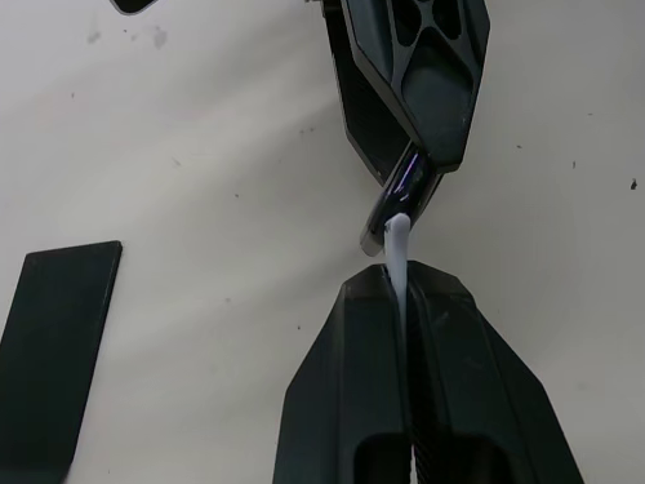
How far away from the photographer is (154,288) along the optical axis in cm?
22.4

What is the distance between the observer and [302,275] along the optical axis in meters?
0.198

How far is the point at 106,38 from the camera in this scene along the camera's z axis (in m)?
0.320

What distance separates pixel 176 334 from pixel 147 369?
0.68 inches

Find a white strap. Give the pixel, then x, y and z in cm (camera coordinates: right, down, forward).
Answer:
[399,245], at (1.3, 0.1, 8.9)

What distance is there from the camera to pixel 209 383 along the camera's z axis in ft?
0.638

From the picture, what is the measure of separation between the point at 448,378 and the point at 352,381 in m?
0.012

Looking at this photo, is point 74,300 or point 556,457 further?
point 74,300

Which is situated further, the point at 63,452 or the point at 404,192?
the point at 63,452

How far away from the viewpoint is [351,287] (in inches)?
3.20

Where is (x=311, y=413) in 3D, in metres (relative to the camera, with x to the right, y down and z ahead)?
(-0.001, 0.021, 0.064)

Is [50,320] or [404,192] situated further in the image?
[50,320]

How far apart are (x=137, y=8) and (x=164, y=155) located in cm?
12.1

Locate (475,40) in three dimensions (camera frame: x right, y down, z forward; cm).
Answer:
(2.9, -3.8, 9.5)

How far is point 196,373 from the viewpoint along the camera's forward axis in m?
0.199

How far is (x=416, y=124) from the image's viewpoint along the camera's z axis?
9.4cm

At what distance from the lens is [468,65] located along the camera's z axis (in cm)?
9.4

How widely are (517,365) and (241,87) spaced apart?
22.1 centimetres
